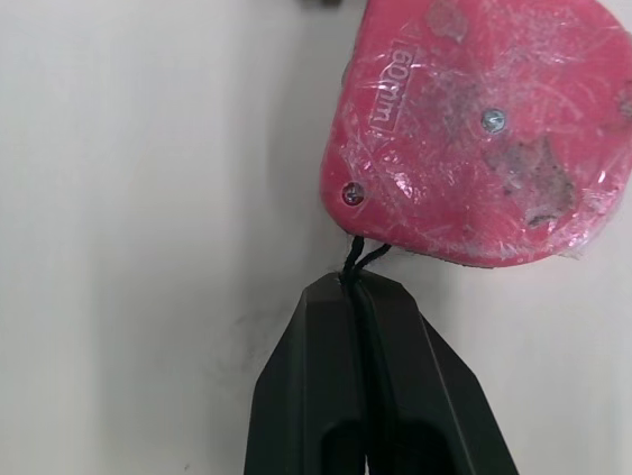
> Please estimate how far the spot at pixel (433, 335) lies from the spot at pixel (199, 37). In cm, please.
8.7
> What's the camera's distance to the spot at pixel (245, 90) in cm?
10.5
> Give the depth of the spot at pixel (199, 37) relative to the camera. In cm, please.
10.6
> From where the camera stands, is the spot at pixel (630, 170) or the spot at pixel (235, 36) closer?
spot at pixel (630, 170)
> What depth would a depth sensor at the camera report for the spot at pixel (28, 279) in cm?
11.0
